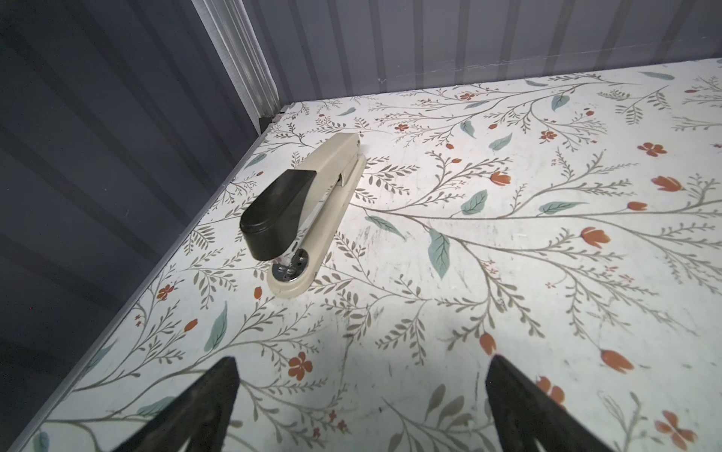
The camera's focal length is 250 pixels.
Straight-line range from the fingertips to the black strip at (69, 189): 0.302 m.
